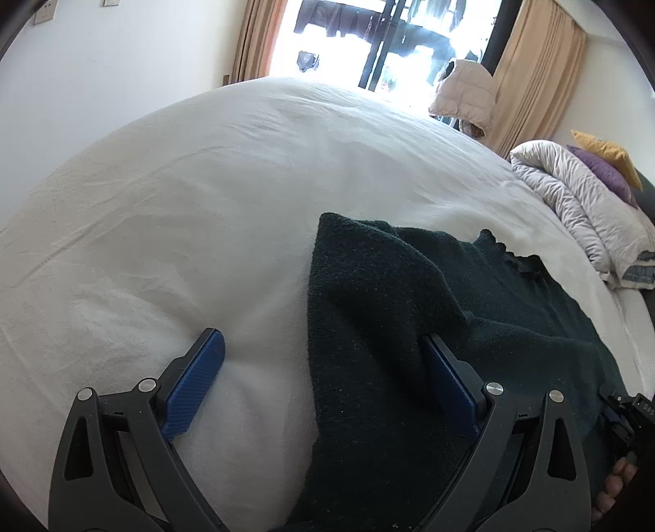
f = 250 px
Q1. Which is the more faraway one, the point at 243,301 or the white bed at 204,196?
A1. The white bed at 204,196.

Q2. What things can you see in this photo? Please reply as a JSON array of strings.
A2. ["bed with a white sheet", "dark green cloth", "gripper jaws with blue pads", "curtains", "window", "pillows", "folded white quilt", "hanging clothes", "fingers"]

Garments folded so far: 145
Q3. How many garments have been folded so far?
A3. 145 garments

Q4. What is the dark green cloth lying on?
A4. On the white bed sheet.

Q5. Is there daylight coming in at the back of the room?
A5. Yes, bright daylight is coming in through the window.

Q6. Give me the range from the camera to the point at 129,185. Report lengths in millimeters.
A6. 149 mm.

